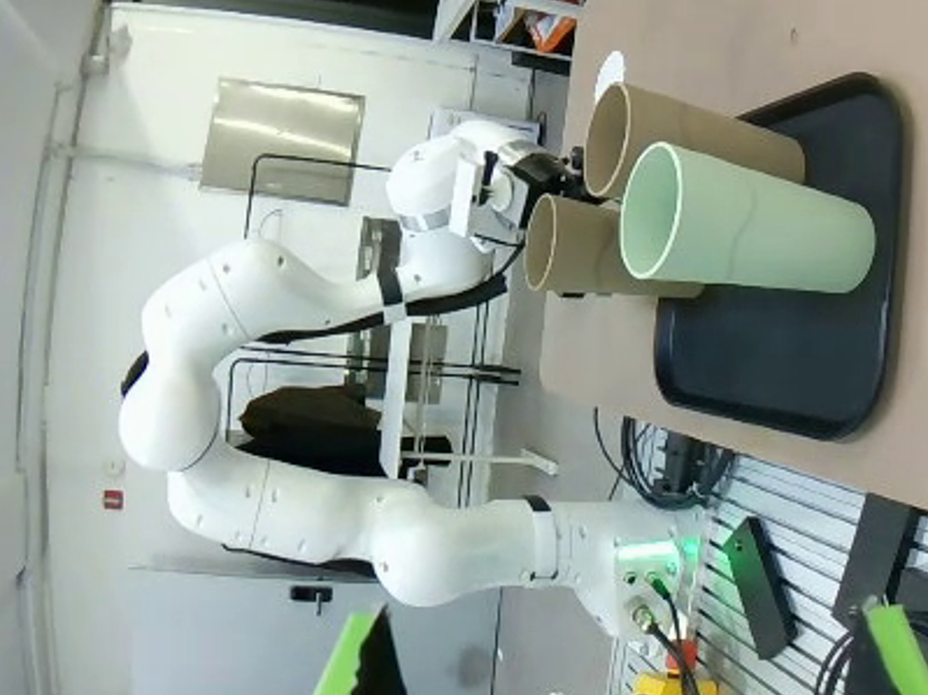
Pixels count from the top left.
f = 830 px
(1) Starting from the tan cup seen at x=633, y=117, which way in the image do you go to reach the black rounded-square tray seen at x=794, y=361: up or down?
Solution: down
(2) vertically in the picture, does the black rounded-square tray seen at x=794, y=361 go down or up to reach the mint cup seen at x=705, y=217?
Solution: up
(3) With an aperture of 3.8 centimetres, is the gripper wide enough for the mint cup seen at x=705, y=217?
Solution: no
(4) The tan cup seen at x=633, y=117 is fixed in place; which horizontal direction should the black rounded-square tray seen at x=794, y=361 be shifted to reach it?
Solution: left
